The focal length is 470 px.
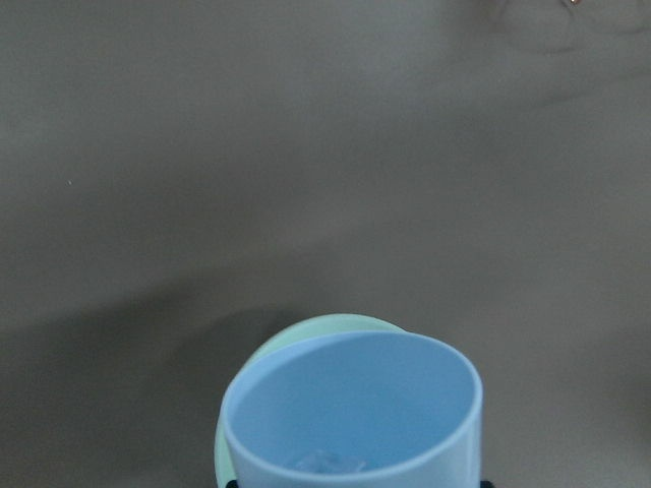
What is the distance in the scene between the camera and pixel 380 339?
0.227 metres

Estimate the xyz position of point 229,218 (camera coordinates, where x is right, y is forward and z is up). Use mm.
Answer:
(-73, 360, 22)

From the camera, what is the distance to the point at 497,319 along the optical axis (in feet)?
1.135

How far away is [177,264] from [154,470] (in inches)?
5.29

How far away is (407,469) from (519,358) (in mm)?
179

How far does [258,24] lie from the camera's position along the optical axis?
0.446m

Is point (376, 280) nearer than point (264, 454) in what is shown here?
No

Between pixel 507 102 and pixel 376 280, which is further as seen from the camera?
pixel 507 102

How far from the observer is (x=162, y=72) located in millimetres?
411

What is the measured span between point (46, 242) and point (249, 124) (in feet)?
0.584

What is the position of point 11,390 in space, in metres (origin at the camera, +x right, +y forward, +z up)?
(-0.201, 0.301, -0.092)

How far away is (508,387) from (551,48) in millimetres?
336

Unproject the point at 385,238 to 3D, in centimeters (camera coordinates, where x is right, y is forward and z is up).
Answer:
(4.6, 36.6, 0.7)

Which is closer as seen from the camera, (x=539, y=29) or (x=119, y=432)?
(x=119, y=432)

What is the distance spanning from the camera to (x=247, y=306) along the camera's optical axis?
0.335 metres

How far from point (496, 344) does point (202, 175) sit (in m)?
0.255

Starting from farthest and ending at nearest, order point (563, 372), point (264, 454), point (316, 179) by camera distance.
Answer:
point (316, 179) → point (563, 372) → point (264, 454)

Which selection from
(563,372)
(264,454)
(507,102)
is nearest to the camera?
(264,454)

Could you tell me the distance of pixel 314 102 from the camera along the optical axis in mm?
413

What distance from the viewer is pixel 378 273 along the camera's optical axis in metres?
0.354

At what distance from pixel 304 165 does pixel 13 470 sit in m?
0.284

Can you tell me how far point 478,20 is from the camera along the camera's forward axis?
47.2cm

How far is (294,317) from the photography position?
0.336 meters
